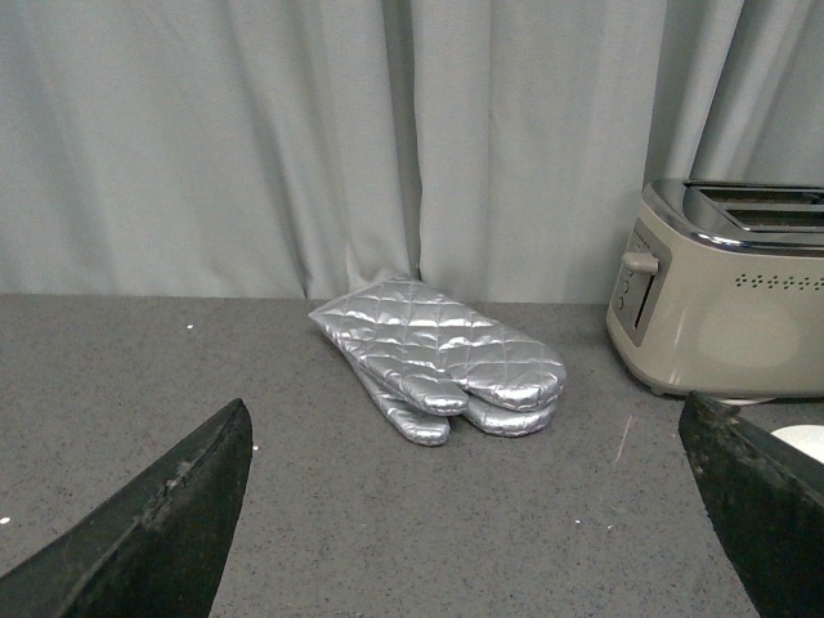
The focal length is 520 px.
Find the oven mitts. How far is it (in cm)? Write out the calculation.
Location: (444, 362)
Edge pixels: (313, 310), (544, 425)
Size in the image = sqrt((544 - 313)**2 + (425 - 310)**2) = 258 px
Physical size ~ 27.9 cm
Distance from the camera = focal length * physical size / size in the image = 520 * 27.9 / 258 = 56.2 cm
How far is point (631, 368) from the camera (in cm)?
54.5
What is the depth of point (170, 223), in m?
0.626
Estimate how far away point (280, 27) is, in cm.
51.6
